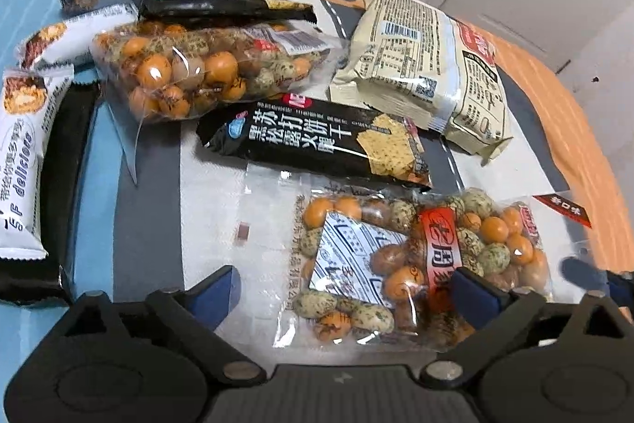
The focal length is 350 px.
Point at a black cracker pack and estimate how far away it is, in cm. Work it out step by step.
Position in the image: (321, 139)
Endpoints: (201, 119), (424, 151)
Size in the image = √((424 − 201)² + (151 − 119)²) = 225 px
Physical size ≈ 12.6 cm
Distance = focal length × physical size / size in the image = 350 × 12.6 / 225 = 19.6 cm
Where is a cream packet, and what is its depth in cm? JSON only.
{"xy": [428, 66], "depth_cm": 23.1}
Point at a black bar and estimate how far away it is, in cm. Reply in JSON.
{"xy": [59, 200], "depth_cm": 11.7}
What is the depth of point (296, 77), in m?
0.191
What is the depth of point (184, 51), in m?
0.141
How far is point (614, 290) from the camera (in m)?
0.159
